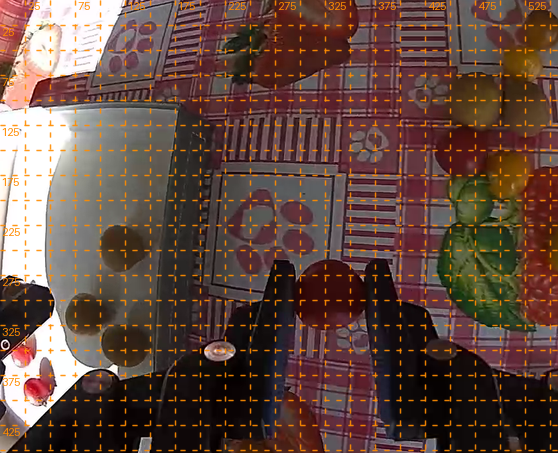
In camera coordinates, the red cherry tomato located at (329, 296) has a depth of 11.9 cm.
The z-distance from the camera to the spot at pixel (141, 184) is 24.2 cm.
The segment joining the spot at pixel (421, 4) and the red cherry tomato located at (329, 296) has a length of 16.9 cm.
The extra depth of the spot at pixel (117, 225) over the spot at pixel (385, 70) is 5.2 cm.
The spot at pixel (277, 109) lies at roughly 21.4 cm from the camera.
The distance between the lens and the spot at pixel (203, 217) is 22.9 cm.
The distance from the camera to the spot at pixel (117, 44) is 26.9 cm.
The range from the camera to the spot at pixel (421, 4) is 18.9 cm.
